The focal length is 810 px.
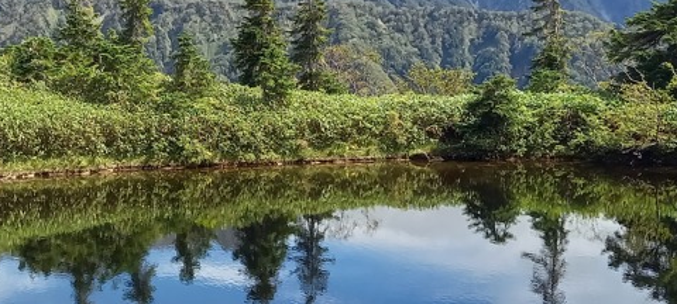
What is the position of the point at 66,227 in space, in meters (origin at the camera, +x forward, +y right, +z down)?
(25.81, -8.95, 2.53)

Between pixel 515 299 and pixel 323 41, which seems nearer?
pixel 515 299

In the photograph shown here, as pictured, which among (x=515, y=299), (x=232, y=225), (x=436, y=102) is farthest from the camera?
(x=436, y=102)

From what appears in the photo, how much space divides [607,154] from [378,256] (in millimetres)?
24370

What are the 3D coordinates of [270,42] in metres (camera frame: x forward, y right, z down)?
(46.88, -4.01, -6.38)

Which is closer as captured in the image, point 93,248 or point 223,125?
point 93,248

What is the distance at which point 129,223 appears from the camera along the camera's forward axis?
88.2 feet

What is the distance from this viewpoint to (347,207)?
3129 centimetres

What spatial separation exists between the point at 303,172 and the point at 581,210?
13.0m

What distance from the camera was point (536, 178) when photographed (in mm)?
39679

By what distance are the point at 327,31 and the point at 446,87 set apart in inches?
956

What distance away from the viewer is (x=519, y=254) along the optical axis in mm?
25147

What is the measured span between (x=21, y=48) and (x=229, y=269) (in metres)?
26.4

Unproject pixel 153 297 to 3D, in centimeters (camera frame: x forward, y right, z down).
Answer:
(1931, -450, 355)

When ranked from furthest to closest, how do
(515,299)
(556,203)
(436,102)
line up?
1. (436,102)
2. (556,203)
3. (515,299)

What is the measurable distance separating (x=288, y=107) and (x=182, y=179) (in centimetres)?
884

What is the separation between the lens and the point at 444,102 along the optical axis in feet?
154

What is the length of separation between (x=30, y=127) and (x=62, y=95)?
5.55 m

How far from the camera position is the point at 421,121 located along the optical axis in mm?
44655

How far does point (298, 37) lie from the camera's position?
54.2 m

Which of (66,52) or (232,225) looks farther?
(66,52)

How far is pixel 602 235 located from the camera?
27.8 m

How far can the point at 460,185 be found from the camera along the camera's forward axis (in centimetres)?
3729
